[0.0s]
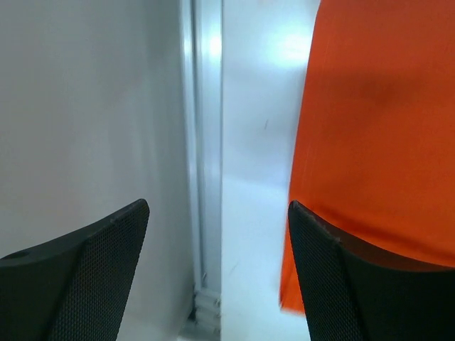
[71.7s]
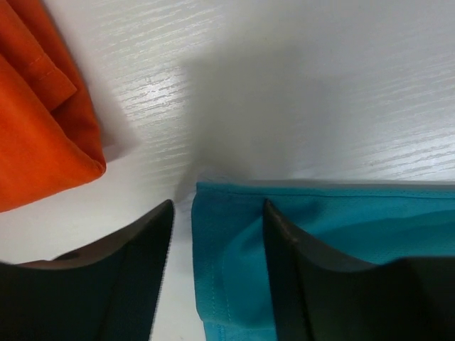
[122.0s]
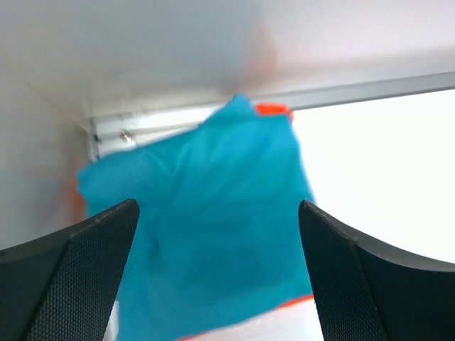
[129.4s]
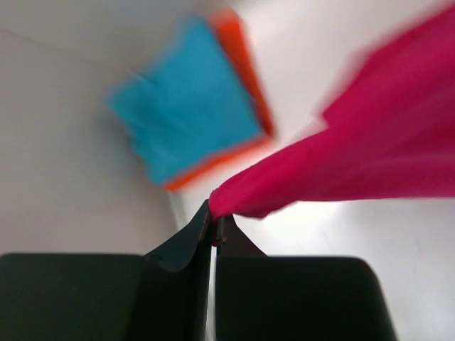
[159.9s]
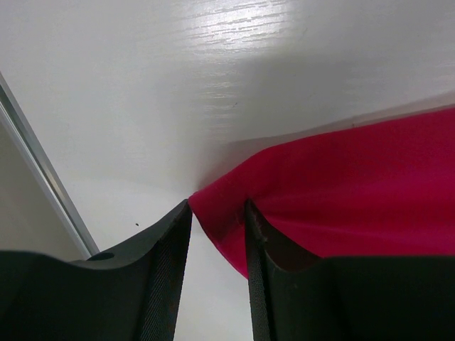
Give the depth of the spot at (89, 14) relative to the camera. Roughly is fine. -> 118 millimeters
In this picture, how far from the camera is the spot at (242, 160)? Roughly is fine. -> 138 millimeters
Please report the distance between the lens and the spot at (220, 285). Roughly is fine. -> 196 millimeters
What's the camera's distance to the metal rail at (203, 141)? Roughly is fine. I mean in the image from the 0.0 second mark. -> 284 millimeters
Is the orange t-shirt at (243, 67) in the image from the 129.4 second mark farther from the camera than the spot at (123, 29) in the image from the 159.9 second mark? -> Yes
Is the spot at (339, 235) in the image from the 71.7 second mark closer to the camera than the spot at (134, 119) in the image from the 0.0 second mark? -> Yes
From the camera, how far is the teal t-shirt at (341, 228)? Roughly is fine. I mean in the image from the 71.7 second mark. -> 145 millimeters
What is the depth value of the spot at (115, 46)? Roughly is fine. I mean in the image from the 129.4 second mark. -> 475 millimeters
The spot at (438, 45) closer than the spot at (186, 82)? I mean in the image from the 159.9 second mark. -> Yes
